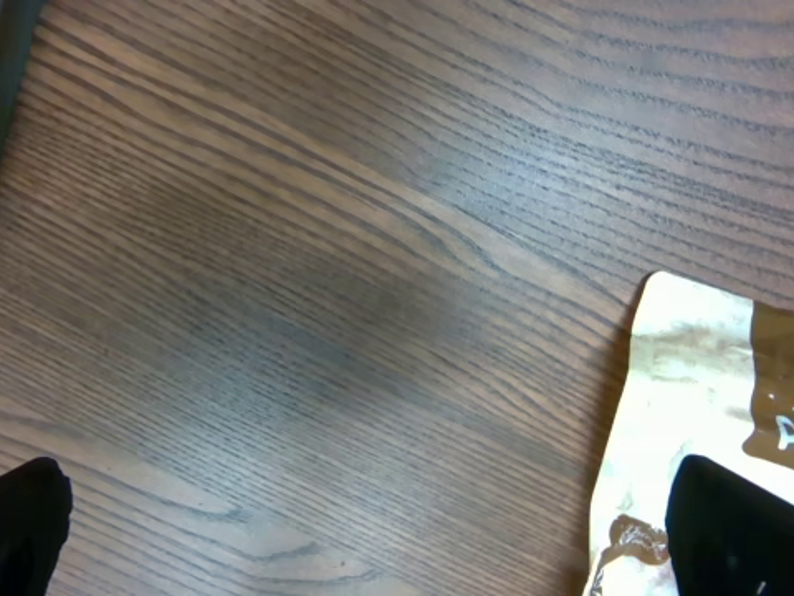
Would you say the beige snack pouch is less than 0.3 m from the gripper's fingertips?
yes
